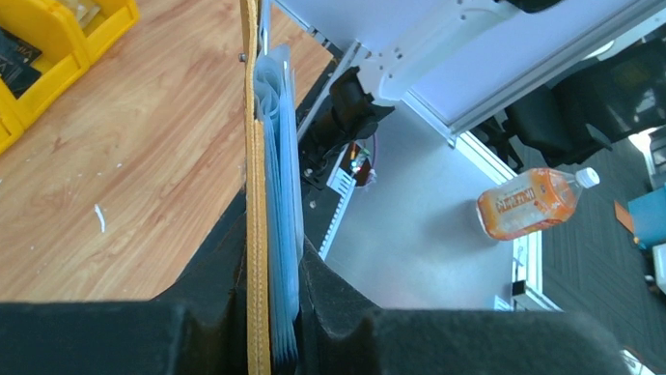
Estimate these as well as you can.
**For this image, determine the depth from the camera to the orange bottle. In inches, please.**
From the lens, the orange bottle is about 28.8in away.

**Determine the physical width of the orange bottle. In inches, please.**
Edge to edge, the orange bottle spans 4.0in.

